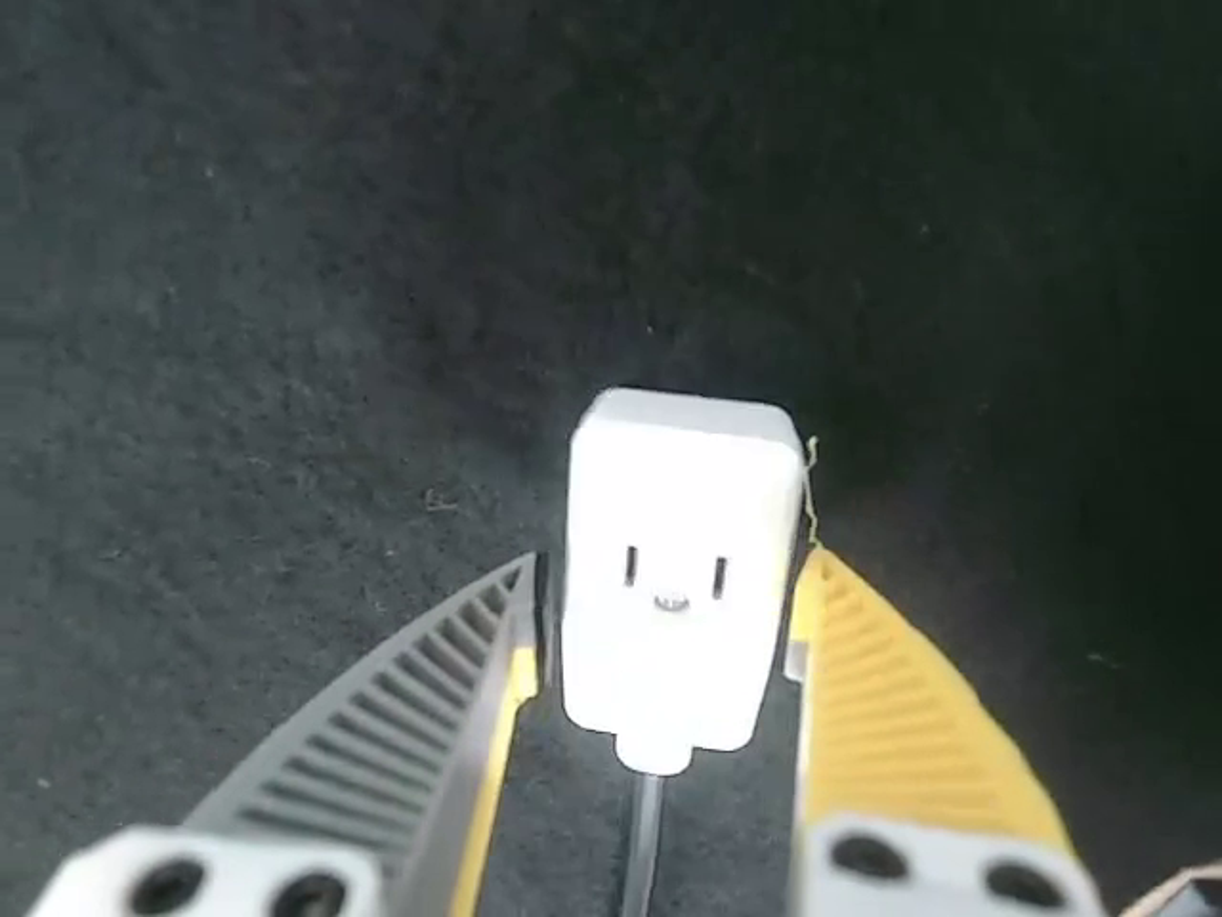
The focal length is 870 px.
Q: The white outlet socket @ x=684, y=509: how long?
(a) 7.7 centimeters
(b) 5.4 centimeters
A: (b)
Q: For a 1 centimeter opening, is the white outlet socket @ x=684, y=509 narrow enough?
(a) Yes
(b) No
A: (b)
